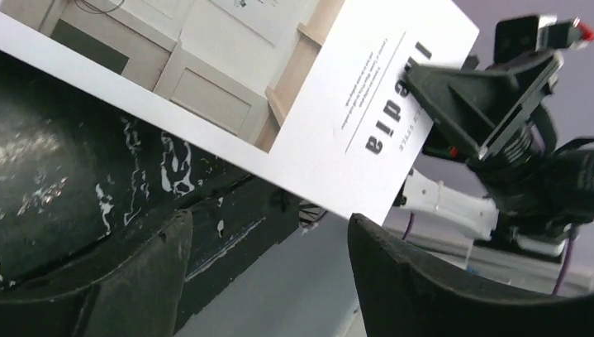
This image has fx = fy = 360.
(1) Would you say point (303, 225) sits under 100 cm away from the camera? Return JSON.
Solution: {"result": true}
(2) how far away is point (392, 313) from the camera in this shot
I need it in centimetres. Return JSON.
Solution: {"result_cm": 9.5}
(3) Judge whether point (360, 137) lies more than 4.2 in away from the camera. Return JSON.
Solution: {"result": true}
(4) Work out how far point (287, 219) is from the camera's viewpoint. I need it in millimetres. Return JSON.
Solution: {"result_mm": 555}
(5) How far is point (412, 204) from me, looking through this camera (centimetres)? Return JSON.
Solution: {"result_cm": 53.1}
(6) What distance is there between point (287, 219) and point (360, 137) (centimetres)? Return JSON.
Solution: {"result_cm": 32.8}
